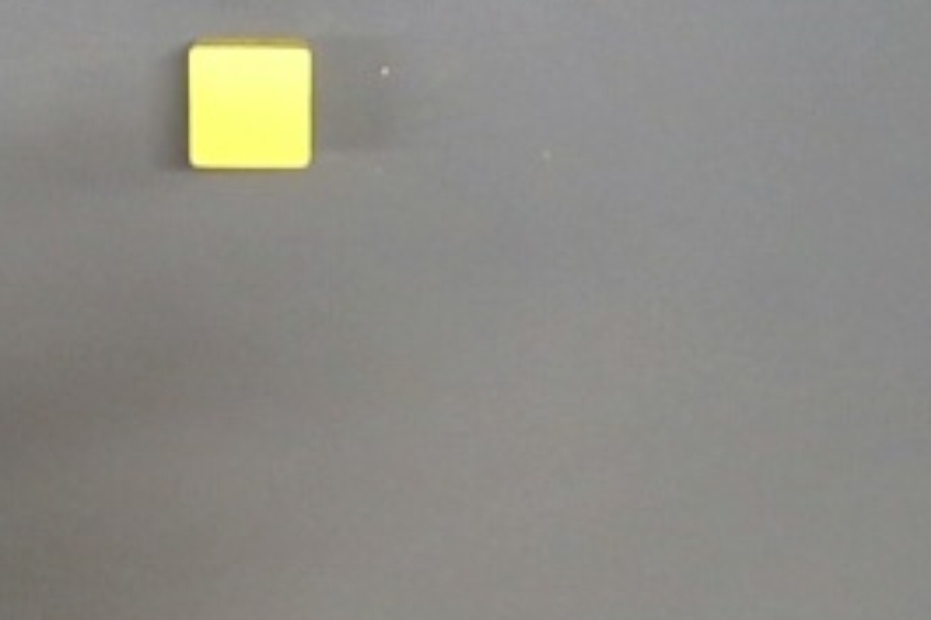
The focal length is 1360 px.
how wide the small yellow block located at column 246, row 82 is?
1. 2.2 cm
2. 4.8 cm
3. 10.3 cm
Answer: 2. 4.8 cm
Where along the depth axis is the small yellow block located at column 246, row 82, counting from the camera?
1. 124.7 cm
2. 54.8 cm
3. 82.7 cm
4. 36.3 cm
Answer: 2. 54.8 cm
